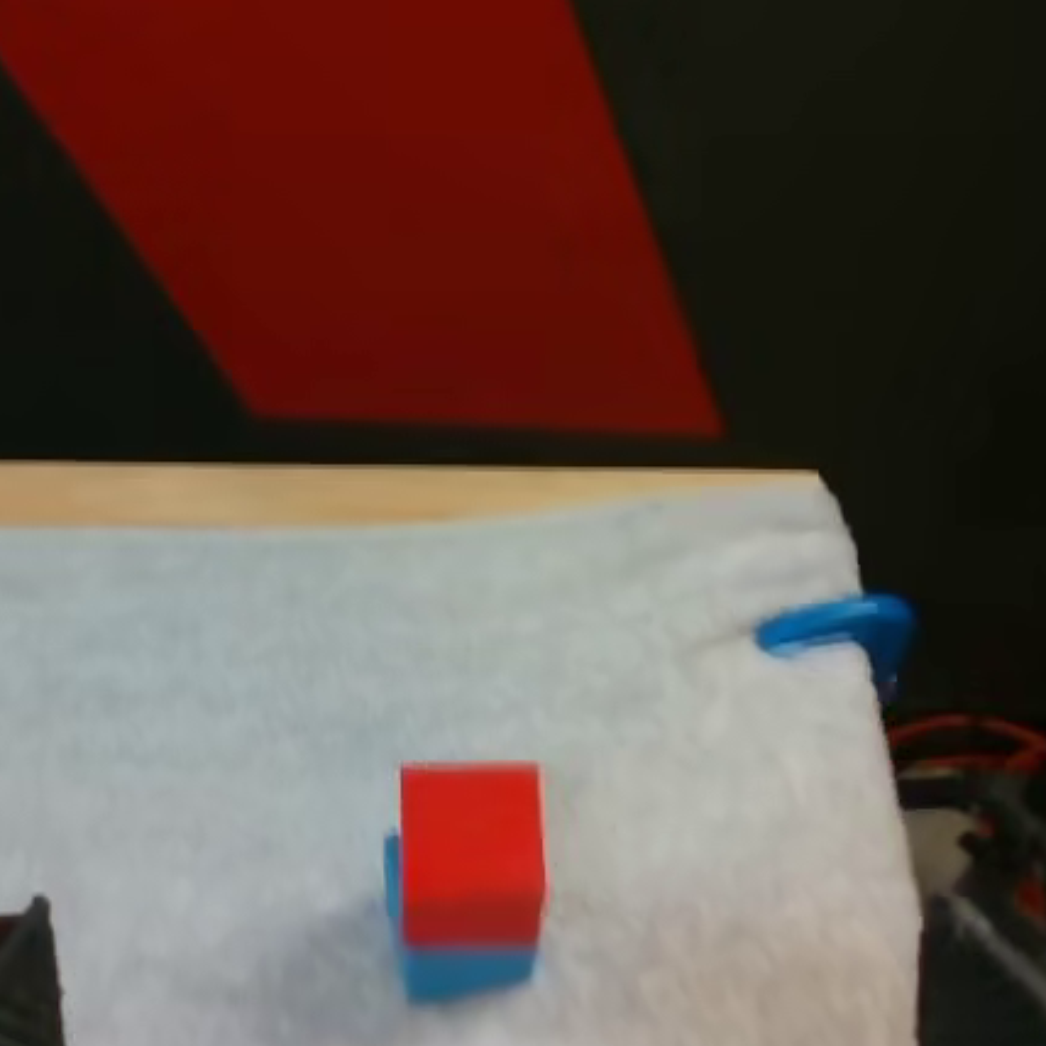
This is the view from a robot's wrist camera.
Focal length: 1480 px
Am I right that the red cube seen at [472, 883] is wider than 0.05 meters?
No.

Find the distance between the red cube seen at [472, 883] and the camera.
Approximately 0.39 meters.

